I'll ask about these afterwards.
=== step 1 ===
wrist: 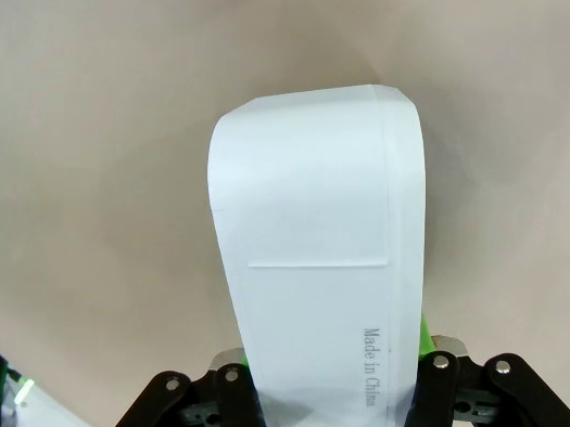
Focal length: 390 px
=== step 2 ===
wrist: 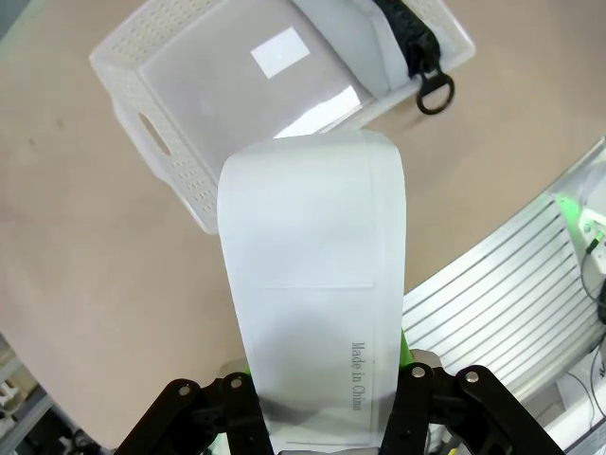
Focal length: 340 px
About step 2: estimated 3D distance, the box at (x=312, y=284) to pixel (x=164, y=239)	0.33 m
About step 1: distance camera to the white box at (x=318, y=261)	0.09 m
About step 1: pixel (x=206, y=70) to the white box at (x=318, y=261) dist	0.10 m
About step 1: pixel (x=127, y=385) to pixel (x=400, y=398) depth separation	0.13 m
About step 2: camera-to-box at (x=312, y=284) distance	0.09 m
